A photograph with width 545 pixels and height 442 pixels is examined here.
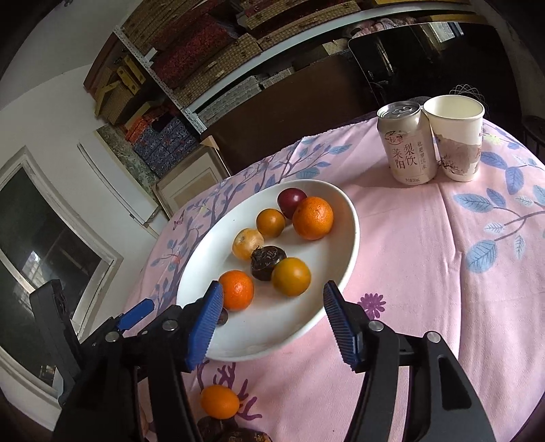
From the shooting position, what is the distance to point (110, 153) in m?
1.09

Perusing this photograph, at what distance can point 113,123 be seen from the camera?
1063mm

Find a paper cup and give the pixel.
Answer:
(456,136)

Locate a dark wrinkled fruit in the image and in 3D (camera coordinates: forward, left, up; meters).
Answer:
(267, 257), at (0.225, 0.007, -0.028)

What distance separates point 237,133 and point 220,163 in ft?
0.65

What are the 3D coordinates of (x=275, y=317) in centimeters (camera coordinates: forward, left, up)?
(19.9, -0.1, -8.5)

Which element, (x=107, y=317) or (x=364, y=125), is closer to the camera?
(x=364, y=125)

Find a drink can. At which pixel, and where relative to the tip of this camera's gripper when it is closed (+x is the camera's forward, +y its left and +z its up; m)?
(405,143), offset (0.044, -0.137, 0.129)

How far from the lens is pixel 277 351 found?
17.6 cm

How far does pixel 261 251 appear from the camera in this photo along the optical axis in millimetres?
231

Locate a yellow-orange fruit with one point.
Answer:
(291,276)

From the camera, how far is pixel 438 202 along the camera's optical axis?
0.17m

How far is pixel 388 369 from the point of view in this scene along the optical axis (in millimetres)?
49

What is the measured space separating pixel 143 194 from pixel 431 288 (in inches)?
65.19

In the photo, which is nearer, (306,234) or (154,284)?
(306,234)

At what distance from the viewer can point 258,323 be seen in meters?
0.20

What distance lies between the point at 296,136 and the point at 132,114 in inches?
49.80

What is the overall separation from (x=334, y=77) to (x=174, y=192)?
3.922 feet

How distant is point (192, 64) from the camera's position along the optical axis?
712 mm

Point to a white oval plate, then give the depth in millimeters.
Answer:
(337,210), 223 millimeters

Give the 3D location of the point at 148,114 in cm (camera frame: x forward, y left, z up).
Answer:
(116.5, 92.9, 87.0)

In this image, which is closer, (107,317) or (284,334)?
(284,334)
